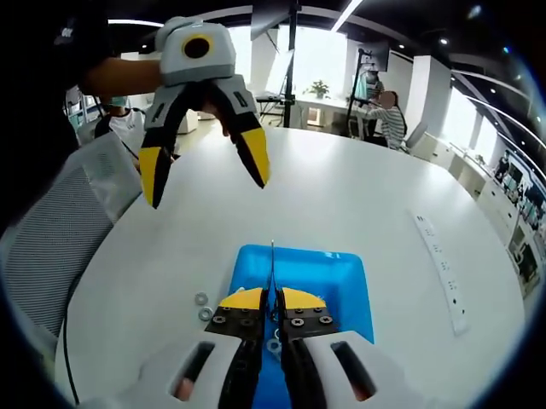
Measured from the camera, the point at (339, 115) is 2.31 m away.
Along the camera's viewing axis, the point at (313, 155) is 0.48 m out.
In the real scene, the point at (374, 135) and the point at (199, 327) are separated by 2.44 m, point to point.
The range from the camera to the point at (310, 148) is 0.52 m.
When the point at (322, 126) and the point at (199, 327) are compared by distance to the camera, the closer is the point at (199, 327).
